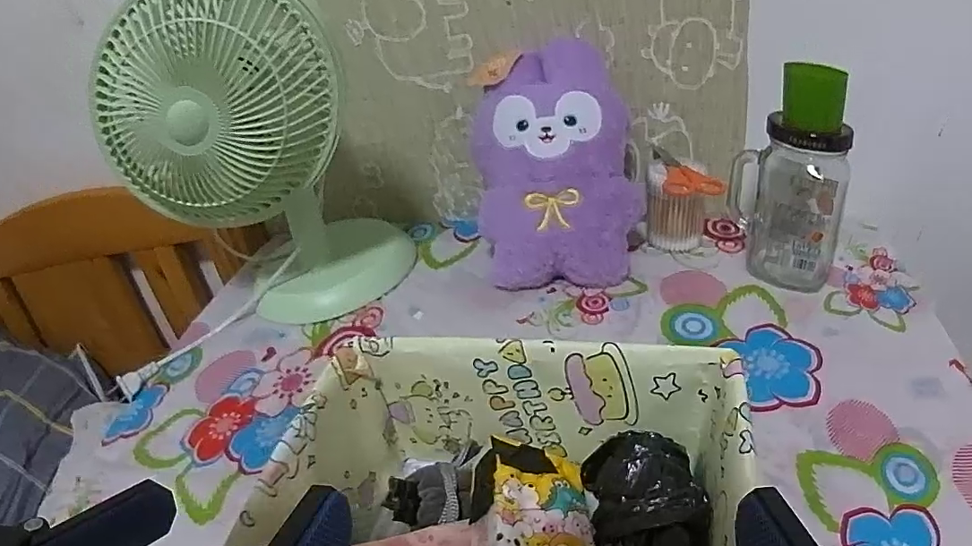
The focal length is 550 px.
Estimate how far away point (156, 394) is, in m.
0.404
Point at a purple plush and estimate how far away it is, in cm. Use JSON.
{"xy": [548, 134], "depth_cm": 42.8}
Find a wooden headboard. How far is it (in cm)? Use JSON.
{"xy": [90, 247], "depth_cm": 62.4}
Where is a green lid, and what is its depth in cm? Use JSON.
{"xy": [812, 89], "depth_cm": 34.4}
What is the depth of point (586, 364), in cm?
25.6
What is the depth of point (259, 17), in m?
0.281
